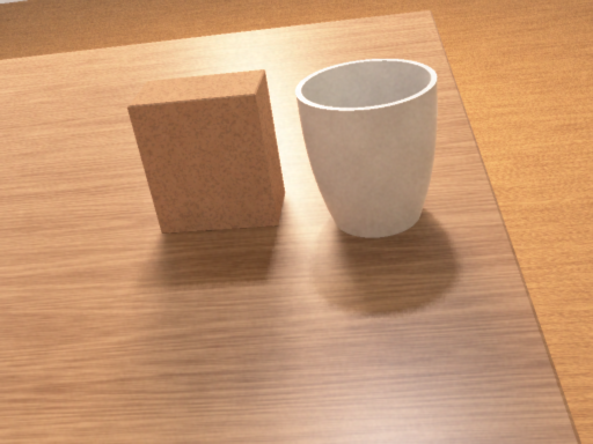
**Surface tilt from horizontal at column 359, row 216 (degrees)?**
Around 75 degrees.

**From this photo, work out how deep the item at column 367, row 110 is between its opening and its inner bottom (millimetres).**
Around 81 mm.

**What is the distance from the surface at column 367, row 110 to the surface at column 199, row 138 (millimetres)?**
Around 104 mm.

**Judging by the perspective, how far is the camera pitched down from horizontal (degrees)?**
Around 30 degrees.

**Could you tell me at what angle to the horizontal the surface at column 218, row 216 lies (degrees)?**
Around 90 degrees.

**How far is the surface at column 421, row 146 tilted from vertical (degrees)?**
Around 5 degrees.

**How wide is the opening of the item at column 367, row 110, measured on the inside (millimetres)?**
Around 70 mm.

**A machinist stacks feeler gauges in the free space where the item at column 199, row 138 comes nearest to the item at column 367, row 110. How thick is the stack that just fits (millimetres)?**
Around 22 mm.

